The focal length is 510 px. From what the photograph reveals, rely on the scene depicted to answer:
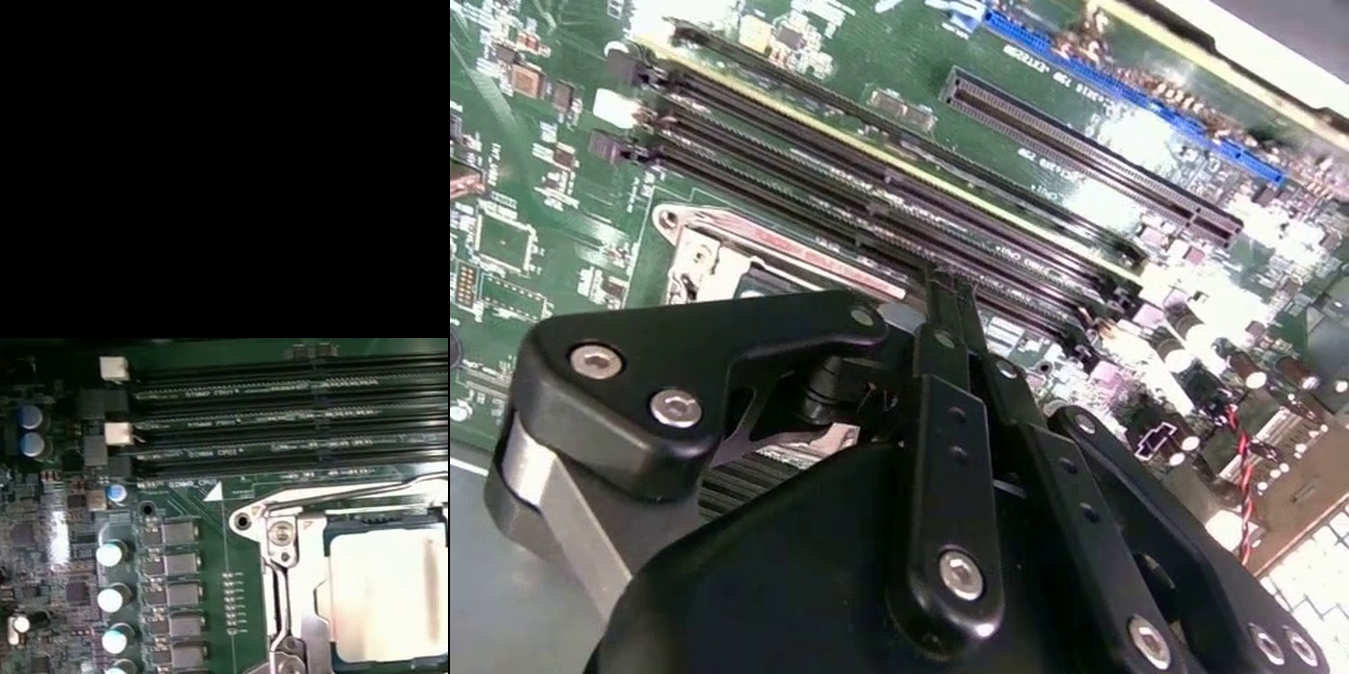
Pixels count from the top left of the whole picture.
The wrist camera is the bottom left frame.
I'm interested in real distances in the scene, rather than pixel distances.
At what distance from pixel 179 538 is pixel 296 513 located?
4.0cm

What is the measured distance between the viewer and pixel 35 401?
0.178 meters

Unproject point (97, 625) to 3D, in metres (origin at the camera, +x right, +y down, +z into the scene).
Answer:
(-0.043, 0.041, 0.175)

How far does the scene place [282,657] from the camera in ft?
0.545

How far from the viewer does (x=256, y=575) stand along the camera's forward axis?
0.172m

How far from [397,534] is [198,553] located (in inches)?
2.63

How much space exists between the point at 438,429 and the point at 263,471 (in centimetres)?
6.2

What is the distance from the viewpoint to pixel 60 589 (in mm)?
176

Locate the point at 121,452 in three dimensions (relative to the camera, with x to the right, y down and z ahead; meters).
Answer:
(-0.033, -0.017, 0.169)

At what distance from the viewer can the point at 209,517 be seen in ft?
0.569

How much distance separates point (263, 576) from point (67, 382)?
0.094m

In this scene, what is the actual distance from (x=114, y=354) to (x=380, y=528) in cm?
10.7

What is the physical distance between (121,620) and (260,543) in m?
0.054

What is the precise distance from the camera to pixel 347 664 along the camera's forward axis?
0.165 m

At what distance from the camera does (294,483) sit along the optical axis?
0.172 m

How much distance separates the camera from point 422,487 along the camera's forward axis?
168mm

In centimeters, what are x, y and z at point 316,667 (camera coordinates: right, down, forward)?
(3.1, 5.4, 16.4)

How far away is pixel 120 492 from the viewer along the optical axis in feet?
0.549
